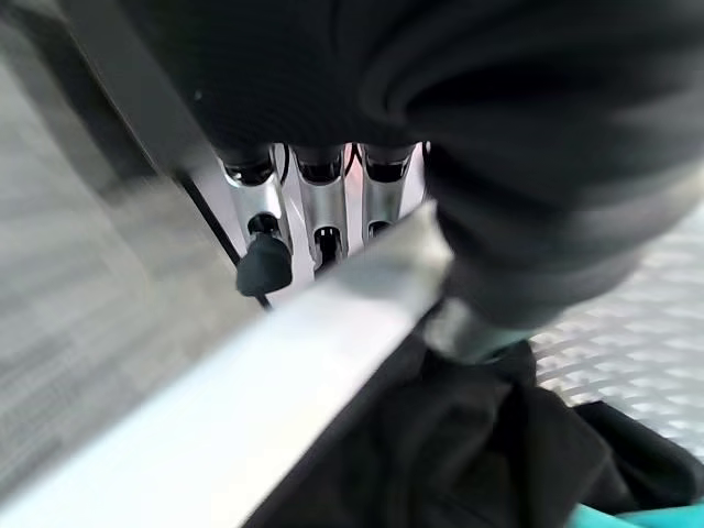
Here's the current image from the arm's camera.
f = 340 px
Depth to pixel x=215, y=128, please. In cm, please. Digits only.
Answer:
9.0
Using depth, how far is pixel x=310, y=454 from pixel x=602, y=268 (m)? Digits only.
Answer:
0.105
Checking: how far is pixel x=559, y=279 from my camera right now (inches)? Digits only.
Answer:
2.5
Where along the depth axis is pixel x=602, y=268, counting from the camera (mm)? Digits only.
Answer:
62
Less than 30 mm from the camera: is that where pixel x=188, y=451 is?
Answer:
no
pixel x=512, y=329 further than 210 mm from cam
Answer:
no
